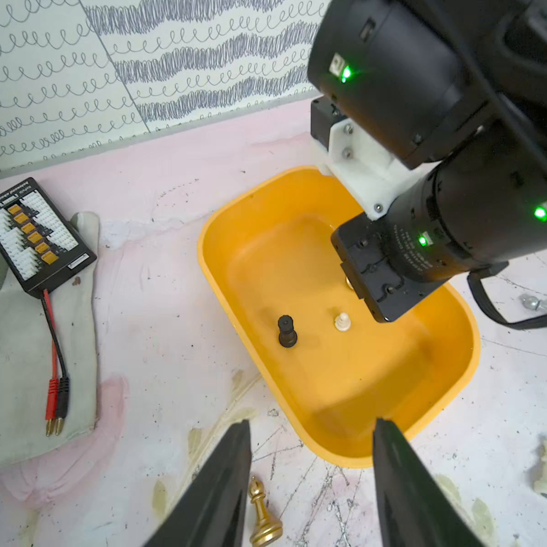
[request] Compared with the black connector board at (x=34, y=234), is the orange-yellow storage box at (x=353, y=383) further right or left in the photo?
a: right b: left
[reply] a
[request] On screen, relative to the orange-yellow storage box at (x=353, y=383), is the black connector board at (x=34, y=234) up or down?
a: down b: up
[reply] b
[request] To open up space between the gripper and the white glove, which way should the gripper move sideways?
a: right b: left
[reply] a
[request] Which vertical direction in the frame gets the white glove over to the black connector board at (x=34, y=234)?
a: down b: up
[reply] b
